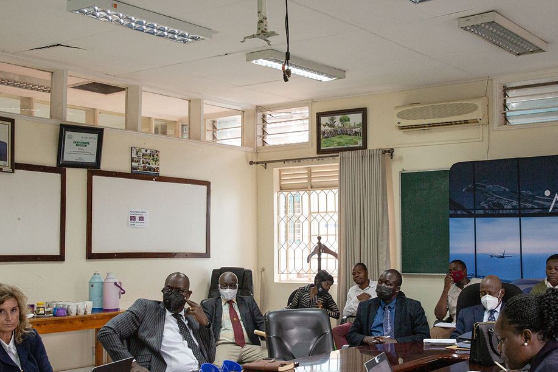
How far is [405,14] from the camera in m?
5.55

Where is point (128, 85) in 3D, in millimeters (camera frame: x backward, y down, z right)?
(-7990, -1085, -1619)

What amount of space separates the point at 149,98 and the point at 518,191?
4.32 meters

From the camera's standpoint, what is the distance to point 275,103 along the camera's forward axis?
29.9ft

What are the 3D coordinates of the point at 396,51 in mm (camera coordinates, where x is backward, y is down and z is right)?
(-6595, -1244, 1090)

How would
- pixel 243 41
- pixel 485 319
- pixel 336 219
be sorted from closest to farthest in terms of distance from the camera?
1. pixel 485 319
2. pixel 243 41
3. pixel 336 219

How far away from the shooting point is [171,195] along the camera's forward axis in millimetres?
8267

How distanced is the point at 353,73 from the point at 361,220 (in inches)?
69.1

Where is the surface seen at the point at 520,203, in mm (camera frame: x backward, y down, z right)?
(-7036, 172, 2450)

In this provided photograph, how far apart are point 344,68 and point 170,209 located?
2.58 meters

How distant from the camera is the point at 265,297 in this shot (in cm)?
926

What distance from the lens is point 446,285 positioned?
7.37m

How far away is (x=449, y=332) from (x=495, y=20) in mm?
2536

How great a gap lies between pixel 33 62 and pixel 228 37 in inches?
81.8

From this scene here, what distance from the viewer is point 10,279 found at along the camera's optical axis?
676 cm

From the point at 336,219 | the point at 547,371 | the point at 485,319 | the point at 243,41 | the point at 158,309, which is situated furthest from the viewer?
the point at 336,219

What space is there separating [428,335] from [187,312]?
2097 mm

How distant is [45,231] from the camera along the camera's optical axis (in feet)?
23.1

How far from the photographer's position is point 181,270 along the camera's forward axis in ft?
27.3

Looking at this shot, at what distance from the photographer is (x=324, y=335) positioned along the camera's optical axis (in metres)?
5.03

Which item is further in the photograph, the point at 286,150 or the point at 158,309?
the point at 286,150

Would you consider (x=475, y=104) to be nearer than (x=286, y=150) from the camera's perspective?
Yes

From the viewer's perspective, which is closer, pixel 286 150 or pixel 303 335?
pixel 303 335
